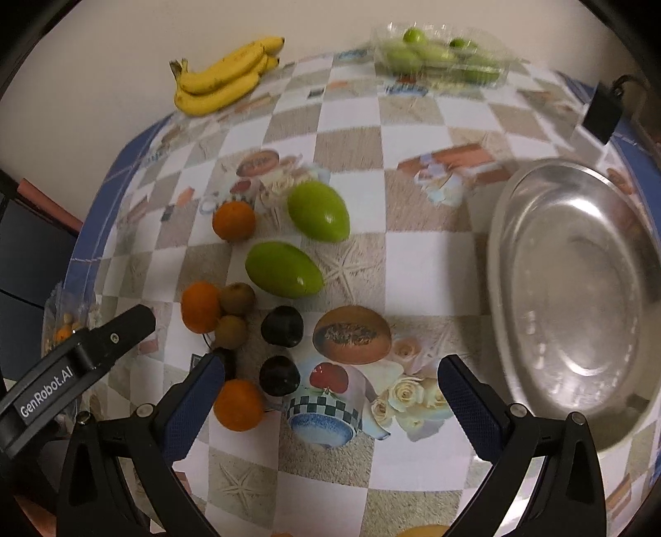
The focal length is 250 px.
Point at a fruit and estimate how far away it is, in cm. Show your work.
Location: (284, 274)
Opposite edges: (247, 252), (321, 289)
Apparent span = √((321 − 247)² + (289 − 252)²) = 83 px
Actual span ≈ 5.9 cm
Distance = focal length × actual span ÷ apparent span = 250 × 5.9 ÷ 83 = 17.8 cm
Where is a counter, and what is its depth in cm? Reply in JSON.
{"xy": [429, 255], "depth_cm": 16.9}
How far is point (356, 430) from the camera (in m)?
0.146
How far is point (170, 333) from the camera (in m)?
0.211
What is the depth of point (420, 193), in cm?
18.5
